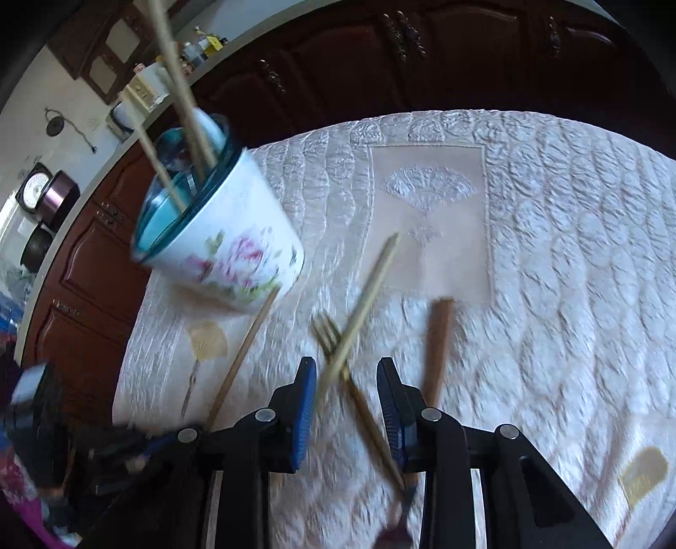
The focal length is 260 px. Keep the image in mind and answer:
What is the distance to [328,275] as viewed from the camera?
206 millimetres

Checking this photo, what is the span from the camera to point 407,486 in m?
0.116

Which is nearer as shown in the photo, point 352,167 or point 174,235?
point 174,235

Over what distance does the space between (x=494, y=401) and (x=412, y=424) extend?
0.080 meters

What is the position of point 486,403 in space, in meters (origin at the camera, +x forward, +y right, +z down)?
(0.121, 0.082, 0.057)

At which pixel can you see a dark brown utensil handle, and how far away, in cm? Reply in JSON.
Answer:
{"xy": [440, 342], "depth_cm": 14.8}

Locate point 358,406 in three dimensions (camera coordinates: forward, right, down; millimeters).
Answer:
(151, 11, 65)

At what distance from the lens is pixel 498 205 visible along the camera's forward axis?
16.1 centimetres

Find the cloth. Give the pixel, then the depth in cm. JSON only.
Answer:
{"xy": [549, 254], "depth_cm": 13.6}

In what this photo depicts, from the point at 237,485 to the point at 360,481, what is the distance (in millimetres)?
108

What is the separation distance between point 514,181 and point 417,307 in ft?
0.417

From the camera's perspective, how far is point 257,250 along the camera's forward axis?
0.173 m

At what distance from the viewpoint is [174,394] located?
8.57 inches

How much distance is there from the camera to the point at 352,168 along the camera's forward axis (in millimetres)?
217

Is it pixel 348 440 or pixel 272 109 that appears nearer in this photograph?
pixel 348 440

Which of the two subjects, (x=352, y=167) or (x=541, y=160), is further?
(x=352, y=167)

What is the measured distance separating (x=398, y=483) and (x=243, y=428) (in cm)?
10.2

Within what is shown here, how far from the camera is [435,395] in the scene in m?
0.135

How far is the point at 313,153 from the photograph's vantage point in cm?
23.1
